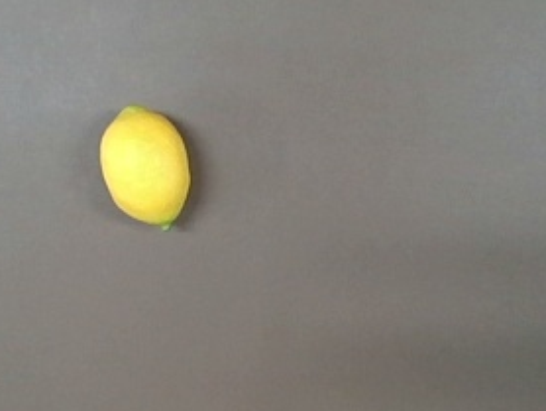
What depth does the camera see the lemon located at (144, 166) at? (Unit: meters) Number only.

0.544

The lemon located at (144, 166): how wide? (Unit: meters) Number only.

0.071

